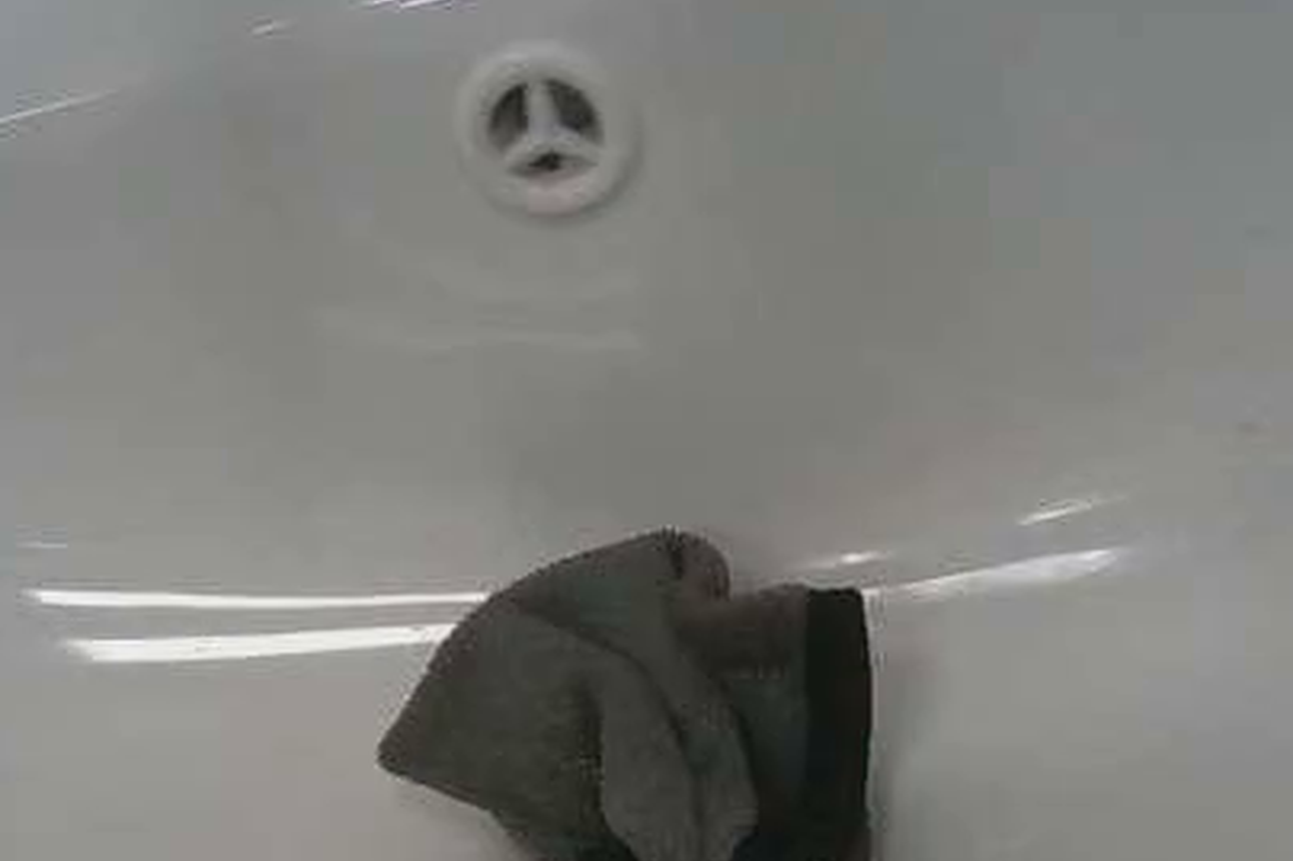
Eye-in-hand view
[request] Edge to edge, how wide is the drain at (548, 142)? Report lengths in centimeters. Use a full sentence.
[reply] The drain at (548, 142) has a width of 2.5 centimeters.
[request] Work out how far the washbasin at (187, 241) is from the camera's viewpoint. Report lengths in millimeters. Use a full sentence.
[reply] The distance between the lens and the washbasin at (187, 241) is 213 millimeters.
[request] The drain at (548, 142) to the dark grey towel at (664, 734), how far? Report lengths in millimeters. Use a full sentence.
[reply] Measured in 3D, the distance from the drain at (548, 142) to the dark grey towel at (664, 734) is 92 millimeters.
